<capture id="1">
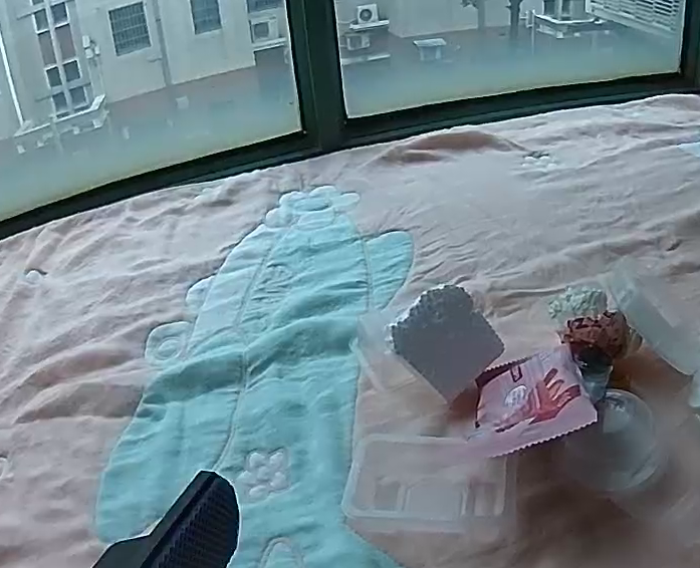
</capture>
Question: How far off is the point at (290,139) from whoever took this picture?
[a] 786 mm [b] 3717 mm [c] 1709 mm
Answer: a

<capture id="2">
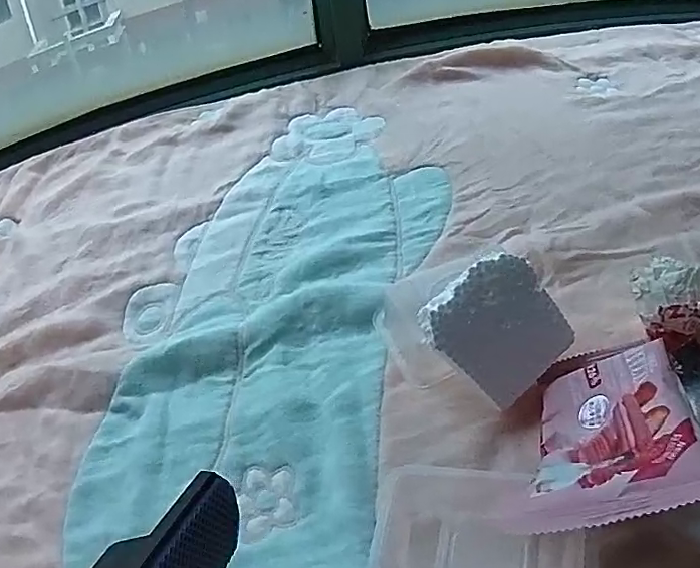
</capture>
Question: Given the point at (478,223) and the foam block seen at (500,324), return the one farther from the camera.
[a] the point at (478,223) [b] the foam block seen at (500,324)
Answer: a

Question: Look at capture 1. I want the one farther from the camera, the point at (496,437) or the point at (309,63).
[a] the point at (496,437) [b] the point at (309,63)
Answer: b

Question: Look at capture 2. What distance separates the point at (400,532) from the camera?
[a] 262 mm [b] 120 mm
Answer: a

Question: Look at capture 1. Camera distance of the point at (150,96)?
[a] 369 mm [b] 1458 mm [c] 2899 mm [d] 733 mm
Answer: d

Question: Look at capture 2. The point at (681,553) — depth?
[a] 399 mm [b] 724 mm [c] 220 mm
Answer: c

